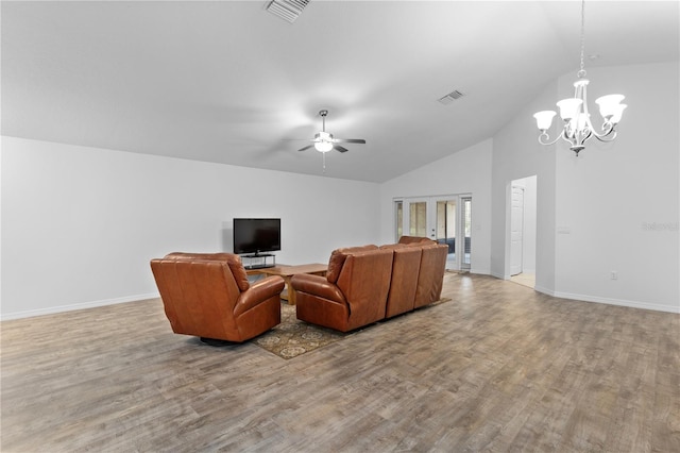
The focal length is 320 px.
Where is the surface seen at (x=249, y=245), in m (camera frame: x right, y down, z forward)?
(-1.75, 0.36, 6.12)

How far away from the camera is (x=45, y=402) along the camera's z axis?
2.32 meters

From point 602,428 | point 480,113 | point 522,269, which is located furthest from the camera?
point 522,269

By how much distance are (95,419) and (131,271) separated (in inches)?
142

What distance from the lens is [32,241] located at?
4367 millimetres

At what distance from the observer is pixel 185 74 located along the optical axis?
11.8 feet

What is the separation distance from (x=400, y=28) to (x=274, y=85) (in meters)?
1.66

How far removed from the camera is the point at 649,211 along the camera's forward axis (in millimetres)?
4723

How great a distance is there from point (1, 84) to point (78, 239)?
223 centimetres

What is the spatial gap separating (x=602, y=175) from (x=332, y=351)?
5.07m

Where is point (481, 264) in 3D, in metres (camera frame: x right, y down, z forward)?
(3.53, 0.94, 7.93)

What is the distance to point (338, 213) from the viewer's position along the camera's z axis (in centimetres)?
871

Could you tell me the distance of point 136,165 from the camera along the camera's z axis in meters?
5.22

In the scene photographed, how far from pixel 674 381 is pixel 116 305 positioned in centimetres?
663

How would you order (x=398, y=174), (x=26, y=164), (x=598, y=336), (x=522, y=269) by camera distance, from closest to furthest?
(x=598, y=336), (x=26, y=164), (x=522, y=269), (x=398, y=174)

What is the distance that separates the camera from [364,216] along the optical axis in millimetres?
9500

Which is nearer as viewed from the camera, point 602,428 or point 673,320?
point 602,428

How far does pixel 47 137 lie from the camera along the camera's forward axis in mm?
4375

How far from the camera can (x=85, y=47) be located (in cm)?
298

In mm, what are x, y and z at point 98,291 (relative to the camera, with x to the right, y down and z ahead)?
(-3720, 1006, 4902)

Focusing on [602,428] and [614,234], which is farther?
[614,234]

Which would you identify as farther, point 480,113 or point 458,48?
point 480,113

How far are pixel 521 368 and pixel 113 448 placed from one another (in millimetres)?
3064
